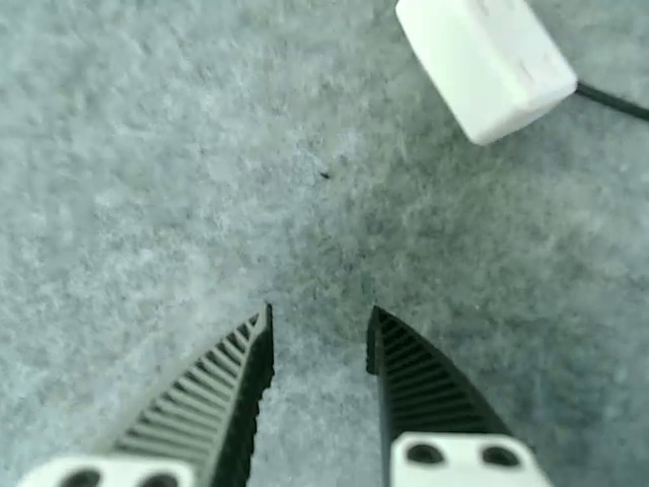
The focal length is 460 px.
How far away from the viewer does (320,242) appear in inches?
5.66

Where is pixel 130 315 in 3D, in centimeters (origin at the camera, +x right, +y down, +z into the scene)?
(-6.2, 2.3, 14.8)

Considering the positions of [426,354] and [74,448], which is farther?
[74,448]

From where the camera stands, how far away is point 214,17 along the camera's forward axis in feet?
0.501

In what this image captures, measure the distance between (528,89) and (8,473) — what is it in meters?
0.195

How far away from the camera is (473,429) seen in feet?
0.255

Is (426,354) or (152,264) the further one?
(152,264)

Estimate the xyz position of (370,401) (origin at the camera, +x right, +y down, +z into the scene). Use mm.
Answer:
(14, 48, 140)

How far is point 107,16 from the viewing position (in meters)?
0.156

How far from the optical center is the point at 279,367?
143 millimetres

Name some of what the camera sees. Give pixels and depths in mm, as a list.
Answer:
- white socket block [487, 63]: 117 mm

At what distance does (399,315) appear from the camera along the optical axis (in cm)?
14.0

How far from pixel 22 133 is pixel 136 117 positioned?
4.0cm

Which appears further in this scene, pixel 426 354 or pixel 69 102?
pixel 69 102

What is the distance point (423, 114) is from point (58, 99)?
12.2cm

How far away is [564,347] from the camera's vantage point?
13.6cm

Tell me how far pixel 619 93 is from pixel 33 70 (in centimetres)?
19.0

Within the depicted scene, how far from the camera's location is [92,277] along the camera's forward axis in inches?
5.92
